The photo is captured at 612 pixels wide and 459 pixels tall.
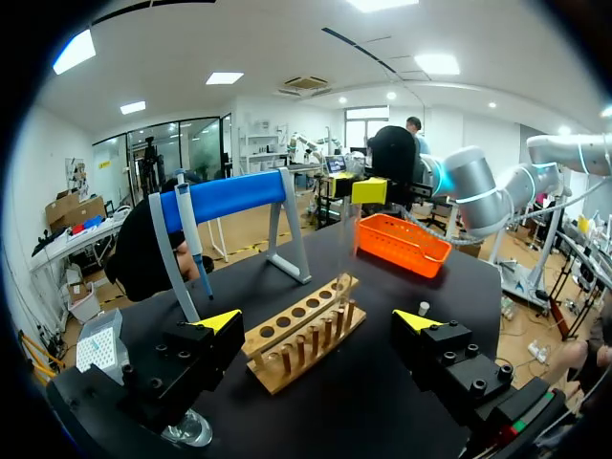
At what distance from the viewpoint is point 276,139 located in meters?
4.630

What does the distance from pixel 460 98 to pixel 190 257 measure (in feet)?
16.268

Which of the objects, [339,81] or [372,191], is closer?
[372,191]

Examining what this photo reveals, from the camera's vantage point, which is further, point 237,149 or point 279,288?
point 237,149

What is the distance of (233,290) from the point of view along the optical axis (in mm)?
464

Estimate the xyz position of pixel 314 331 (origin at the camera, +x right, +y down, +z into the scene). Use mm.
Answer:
(-3, 136, 279)

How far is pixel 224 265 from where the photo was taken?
1928 millimetres

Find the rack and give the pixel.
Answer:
(304, 335)

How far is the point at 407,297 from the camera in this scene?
0.439 metres

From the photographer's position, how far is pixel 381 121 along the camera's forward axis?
4958 millimetres

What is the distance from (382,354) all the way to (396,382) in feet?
0.213

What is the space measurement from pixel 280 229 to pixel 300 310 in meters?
2.542

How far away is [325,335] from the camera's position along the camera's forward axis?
31.2 centimetres

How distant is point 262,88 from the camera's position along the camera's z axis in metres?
3.439

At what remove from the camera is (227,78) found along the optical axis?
251.9cm

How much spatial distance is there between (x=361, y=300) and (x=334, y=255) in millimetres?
207

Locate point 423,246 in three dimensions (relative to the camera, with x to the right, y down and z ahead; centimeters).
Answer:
(35.3, 2.3, 60.8)

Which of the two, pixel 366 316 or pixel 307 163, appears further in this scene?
pixel 307 163
